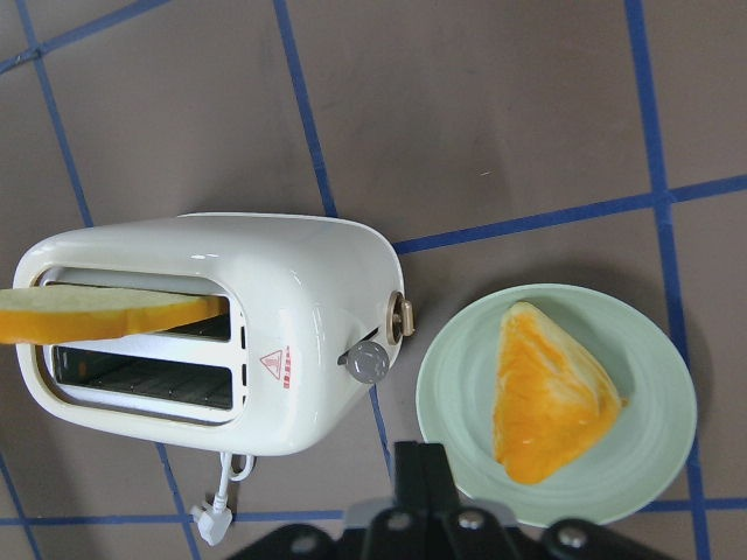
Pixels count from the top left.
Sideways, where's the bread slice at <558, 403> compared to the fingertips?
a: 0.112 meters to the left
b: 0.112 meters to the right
b
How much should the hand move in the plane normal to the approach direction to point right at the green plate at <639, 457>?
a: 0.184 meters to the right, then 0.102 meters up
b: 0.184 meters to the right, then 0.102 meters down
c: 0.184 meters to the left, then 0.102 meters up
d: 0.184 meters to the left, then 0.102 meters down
b
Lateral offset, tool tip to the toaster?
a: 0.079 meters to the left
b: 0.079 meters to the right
a
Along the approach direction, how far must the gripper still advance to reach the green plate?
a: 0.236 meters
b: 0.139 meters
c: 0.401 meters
a
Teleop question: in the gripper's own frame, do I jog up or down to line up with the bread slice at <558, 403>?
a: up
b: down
b
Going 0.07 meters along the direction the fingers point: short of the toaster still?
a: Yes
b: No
a
